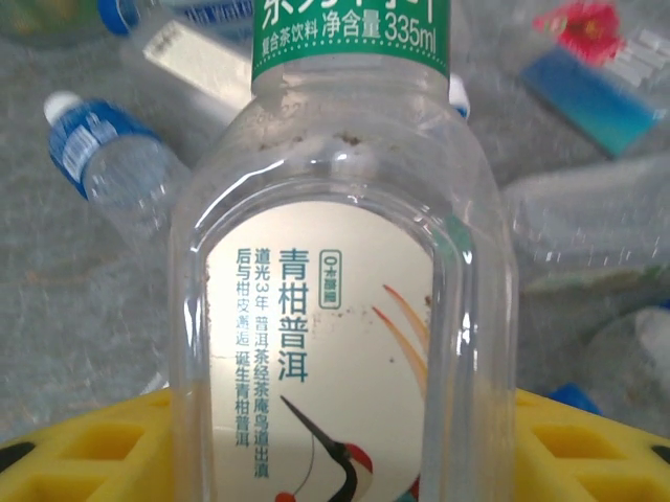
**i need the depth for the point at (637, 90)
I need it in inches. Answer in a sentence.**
From where the picture was taken, the point at (637, 90) is about 8.7 in away.

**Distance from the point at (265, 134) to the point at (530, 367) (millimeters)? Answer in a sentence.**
The distance of the point at (530, 367) from the point at (265, 134) is about 217 mm.

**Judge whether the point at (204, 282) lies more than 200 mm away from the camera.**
No

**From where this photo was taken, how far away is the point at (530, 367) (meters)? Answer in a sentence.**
The point at (530, 367) appears at a camera distance of 0.230 m.

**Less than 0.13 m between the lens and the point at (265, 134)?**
Yes

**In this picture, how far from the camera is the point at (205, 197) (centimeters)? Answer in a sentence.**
Along the camera's viewing axis, the point at (205, 197) is 7.2 cm out.

